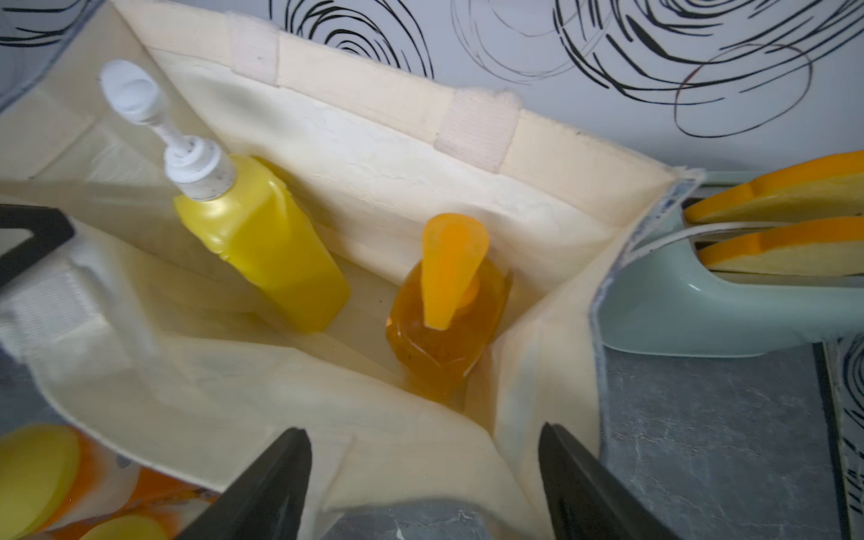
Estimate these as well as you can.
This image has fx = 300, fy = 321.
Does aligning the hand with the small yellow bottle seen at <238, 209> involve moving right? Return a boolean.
False
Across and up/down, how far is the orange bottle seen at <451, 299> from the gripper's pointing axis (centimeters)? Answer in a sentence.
To center the orange bottle seen at <451, 299> on the tool axis, the gripper moves 1.1 centimetres right and 2.0 centimetres up.
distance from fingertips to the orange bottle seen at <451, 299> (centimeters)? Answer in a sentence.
Distance from the claw tips to the orange bottle seen at <451, 299> is estimated at 5.2 centimetres.
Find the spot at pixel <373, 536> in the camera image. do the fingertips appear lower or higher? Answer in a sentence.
In the camera image, the fingertips appear higher than the spot at pixel <373, 536>.
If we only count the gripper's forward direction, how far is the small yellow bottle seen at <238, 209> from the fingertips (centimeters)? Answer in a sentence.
Measured along the approach axis, the fingertips are short of the small yellow bottle seen at <238, 209> by 13.9 centimetres.
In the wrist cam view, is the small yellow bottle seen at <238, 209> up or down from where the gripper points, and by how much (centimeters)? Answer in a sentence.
In the gripper's own frame, the small yellow bottle seen at <238, 209>'s up/down displacement from the approach line is 2.9 centimetres up.
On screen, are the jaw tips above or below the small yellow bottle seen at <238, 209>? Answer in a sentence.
In the 2D image, the jaw tips are below the small yellow bottle seen at <238, 209>.
